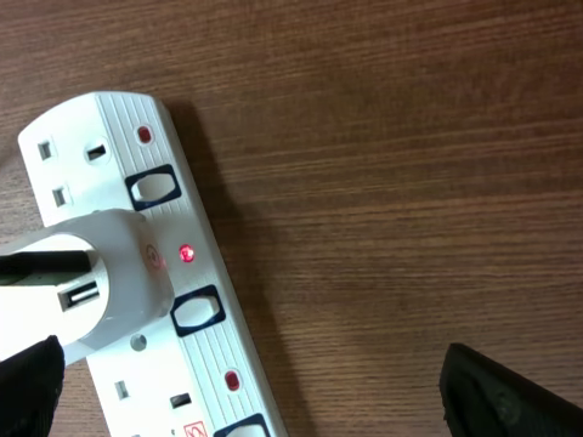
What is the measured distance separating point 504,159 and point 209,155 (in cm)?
12.5

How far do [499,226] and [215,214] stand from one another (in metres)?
0.119

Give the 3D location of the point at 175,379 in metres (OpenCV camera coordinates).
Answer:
(-0.047, 0.064, 0.154)

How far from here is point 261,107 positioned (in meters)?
0.179

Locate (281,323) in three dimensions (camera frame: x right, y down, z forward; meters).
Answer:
(-0.005, 0.046, 0.174)

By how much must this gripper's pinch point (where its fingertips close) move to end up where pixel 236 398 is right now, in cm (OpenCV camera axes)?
(-1.2, 3.7, 6.0)

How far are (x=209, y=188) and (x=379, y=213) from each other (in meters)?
0.076

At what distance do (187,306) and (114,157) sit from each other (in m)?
0.070

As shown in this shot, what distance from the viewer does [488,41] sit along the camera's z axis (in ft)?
0.555

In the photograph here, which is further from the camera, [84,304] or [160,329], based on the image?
[160,329]

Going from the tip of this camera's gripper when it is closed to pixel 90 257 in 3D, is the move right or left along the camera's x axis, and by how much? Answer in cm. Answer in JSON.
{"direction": "left", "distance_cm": 5.6}

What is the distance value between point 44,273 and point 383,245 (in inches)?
4.99

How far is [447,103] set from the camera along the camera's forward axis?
17.0 cm

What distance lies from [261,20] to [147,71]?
0.060 metres

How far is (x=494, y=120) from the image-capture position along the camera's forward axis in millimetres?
168

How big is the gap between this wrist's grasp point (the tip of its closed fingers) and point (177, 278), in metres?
0.075

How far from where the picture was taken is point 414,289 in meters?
0.169

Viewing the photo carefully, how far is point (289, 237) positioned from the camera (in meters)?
0.175

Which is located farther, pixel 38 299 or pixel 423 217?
pixel 423 217

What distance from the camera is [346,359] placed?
17.1 cm

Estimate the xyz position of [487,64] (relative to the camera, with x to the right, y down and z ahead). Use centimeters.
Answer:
(8.0, -6.3, 16.9)

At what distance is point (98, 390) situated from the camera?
156 mm

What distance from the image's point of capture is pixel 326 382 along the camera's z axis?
0.562ft

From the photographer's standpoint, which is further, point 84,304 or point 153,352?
point 153,352

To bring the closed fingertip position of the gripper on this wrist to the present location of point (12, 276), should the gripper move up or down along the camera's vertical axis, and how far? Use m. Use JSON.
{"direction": "up", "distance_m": 0.019}
